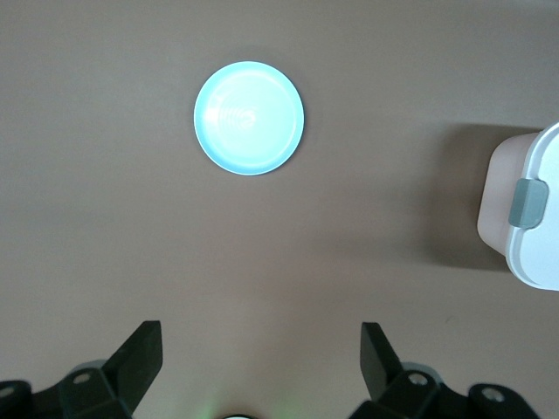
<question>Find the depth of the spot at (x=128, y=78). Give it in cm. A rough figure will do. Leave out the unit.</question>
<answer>58</answer>
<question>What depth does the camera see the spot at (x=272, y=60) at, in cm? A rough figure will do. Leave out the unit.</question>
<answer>56</answer>
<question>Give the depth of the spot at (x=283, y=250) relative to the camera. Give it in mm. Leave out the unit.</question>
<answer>628</answer>
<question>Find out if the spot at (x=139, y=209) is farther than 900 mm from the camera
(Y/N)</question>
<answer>N</answer>
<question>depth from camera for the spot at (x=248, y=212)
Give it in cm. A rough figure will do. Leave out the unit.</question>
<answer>62</answer>
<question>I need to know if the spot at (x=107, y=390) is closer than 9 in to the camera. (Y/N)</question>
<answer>Y</answer>
